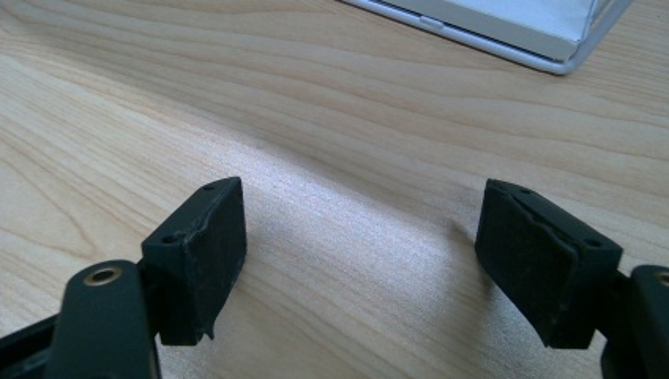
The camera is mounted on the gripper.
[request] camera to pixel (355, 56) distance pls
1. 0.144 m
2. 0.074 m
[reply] 1
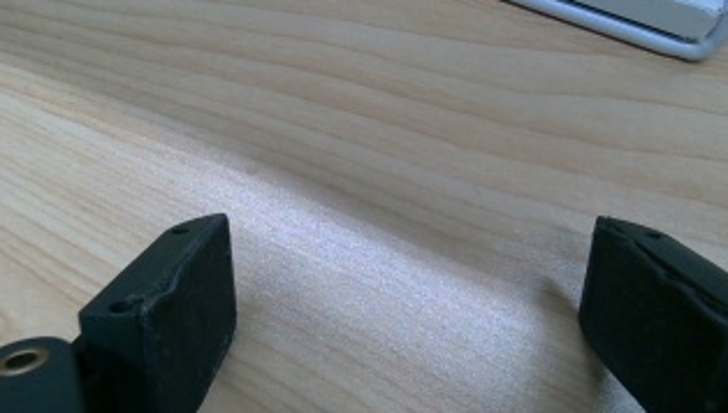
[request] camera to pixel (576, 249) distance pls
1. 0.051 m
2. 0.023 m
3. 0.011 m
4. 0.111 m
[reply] 4
